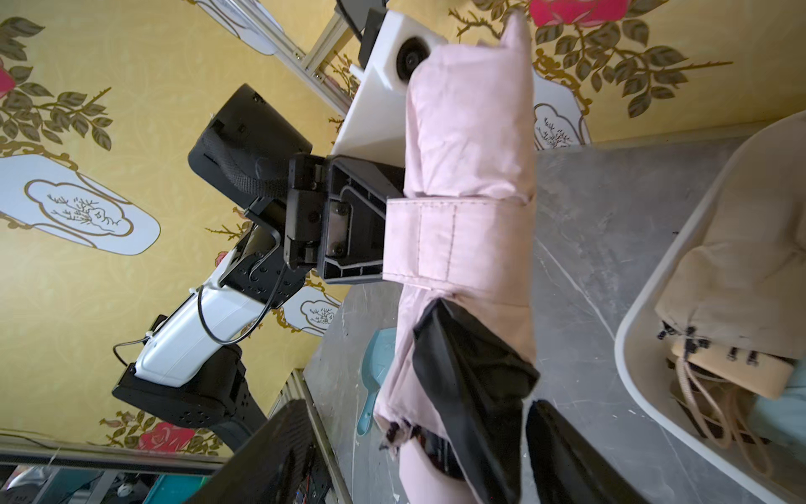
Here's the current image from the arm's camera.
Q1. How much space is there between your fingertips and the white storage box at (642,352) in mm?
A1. 233 millimeters

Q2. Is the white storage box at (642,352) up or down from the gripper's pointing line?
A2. down

